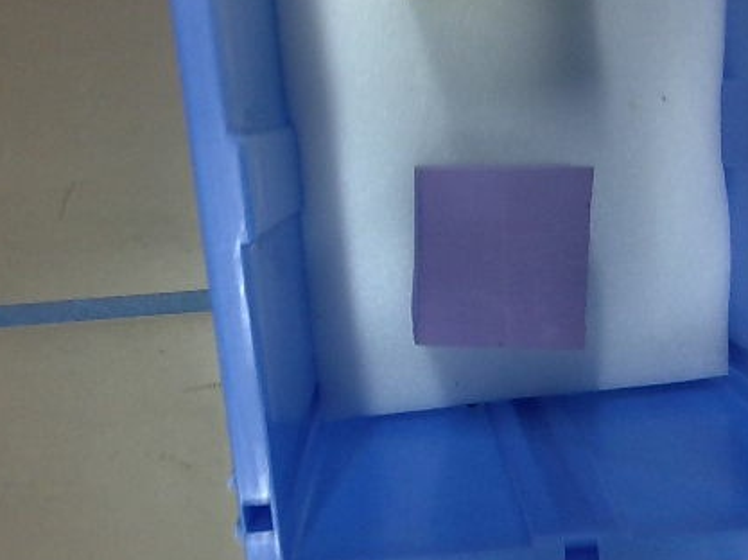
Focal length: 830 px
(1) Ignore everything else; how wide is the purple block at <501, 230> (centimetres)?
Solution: approximately 5.7 centimetres
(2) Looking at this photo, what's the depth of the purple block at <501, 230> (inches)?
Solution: approximately 10.9 inches
